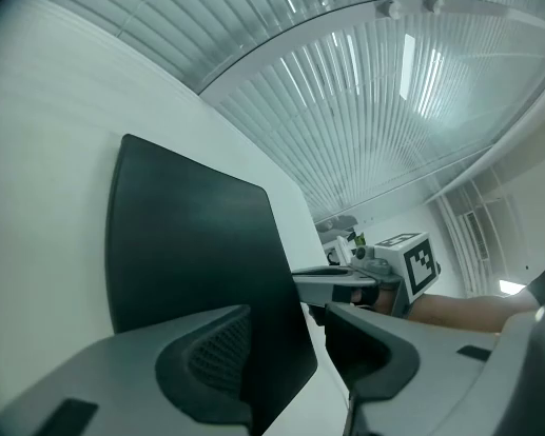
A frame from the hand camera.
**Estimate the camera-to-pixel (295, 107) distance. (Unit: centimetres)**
about 31.6 cm

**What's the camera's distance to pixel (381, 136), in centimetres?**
about 46.9 cm

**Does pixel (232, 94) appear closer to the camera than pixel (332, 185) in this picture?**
yes

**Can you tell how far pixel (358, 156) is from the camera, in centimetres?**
about 56.5 cm

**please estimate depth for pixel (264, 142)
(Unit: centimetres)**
about 39.4 cm

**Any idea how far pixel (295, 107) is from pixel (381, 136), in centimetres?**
about 37.3 cm

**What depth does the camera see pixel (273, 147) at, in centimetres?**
about 41.9 cm

